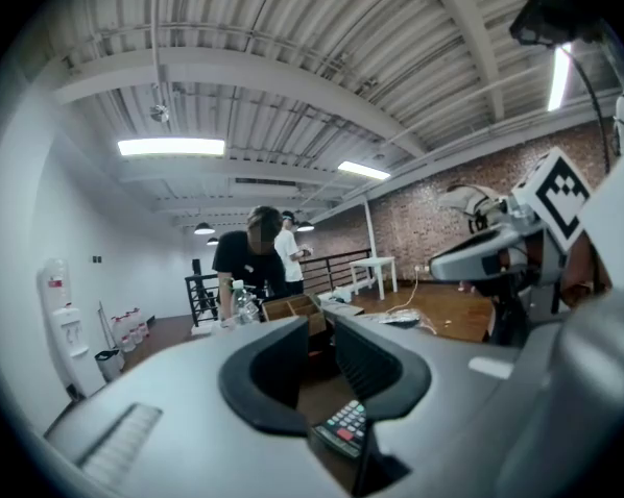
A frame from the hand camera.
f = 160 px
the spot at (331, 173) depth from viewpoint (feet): 11.5
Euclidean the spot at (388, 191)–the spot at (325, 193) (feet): 5.8
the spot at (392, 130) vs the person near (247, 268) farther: spot at (392, 130)
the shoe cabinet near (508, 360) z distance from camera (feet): no shoe cabinet in this image
